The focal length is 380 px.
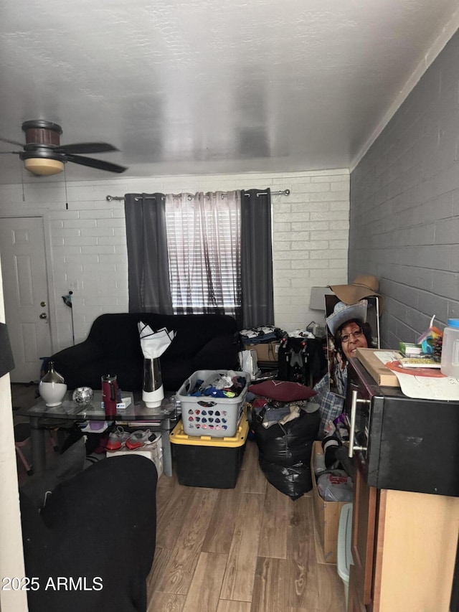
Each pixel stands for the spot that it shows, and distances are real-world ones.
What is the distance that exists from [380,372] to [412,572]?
0.55 m

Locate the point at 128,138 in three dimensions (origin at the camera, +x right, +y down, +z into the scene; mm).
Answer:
(-737, -1222, 2771)

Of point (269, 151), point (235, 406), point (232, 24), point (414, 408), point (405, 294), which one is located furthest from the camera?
point (269, 151)

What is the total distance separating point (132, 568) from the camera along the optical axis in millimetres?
1352

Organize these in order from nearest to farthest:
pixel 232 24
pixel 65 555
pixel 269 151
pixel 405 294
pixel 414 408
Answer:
pixel 414 408
pixel 65 555
pixel 232 24
pixel 405 294
pixel 269 151

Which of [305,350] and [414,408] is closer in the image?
[414,408]

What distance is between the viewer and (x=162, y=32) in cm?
145

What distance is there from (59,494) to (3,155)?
2992 mm

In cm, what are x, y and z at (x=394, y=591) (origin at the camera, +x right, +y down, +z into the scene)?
(46, 79, 105)

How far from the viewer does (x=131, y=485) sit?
1385mm

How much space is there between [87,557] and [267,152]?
301 cm

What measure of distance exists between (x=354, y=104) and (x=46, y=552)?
2519 millimetres

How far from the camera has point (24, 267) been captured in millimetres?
4473

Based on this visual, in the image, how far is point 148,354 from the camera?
250cm

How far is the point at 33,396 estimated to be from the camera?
4059 millimetres

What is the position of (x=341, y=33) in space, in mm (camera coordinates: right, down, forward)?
(439, -1066, 1482)

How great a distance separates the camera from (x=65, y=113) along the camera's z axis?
227 cm

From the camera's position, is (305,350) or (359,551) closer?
(359,551)

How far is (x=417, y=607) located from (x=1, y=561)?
1079 millimetres

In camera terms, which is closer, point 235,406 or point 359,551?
point 359,551

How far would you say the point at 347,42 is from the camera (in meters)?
1.55

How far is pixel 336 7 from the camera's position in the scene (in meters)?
1.32

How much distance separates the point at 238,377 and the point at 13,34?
2.20m
